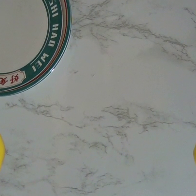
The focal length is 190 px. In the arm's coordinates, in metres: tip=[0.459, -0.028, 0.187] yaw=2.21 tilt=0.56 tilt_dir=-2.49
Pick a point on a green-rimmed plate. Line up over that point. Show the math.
Green-rimmed plate: at (2, 24)
Where the gripper would land: (101, 111)
Offset right in the picture: about -0.135 m
Offset up in the picture: about 0.117 m
Picture right, in the arm's axes = (cos(yaw), sin(yaw)) = (cos(2.21), sin(2.21)) = (-0.597, 0.803)
Picture up, in the arm's axes = (-sin(yaw), cos(yaw)) = (-0.803, -0.597)
Move = offset right * picture right + offset up * picture up = -0.135 * (-0.597, 0.803) + 0.117 * (-0.803, -0.597) = (-0.013, -0.178) m
New position = tip + move = (0.459, -0.028) + (-0.013, -0.178) = (0.446, -0.206) m
Length of the move = sqrt((-0.013)^2 + (-0.178)^2) = 0.178 m
Lined up before moving (within 0.02 m)? 0.178 >= 0.02, so no
